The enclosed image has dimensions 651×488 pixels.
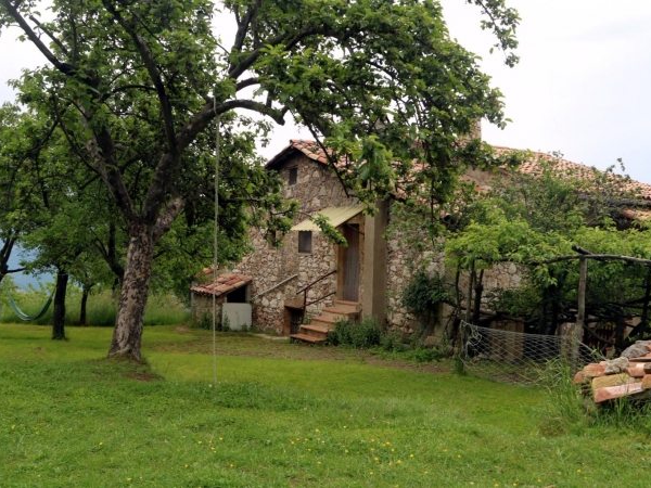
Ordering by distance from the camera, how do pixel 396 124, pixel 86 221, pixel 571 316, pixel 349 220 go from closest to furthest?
pixel 396 124, pixel 571 316, pixel 86 221, pixel 349 220

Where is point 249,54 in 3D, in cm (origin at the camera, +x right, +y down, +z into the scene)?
(-107, -265, 912)

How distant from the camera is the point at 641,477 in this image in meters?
4.52

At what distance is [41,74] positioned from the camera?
887 centimetres

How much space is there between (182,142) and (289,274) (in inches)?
398

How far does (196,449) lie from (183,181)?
658 cm

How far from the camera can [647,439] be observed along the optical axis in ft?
17.3

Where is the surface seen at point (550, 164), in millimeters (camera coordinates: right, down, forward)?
(4289, -1519, 12258)

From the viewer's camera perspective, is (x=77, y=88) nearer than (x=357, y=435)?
No

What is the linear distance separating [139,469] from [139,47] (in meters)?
5.57

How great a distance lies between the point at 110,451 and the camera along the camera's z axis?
537 cm

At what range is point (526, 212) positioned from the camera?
11219 millimetres

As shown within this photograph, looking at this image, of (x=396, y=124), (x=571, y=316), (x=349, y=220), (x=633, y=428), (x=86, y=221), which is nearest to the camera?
(x=633, y=428)

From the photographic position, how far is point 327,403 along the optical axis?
7.28 meters

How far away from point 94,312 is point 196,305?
338 centimetres

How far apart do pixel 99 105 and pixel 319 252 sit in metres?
9.79

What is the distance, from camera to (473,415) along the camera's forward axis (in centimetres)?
784

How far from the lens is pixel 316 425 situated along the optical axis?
6.22m

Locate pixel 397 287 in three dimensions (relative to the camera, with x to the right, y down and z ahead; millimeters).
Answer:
(1671, 1015, 14980)

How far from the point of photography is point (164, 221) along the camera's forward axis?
993 centimetres

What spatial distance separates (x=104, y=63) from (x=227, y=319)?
39.7 feet

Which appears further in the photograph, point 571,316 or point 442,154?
point 571,316
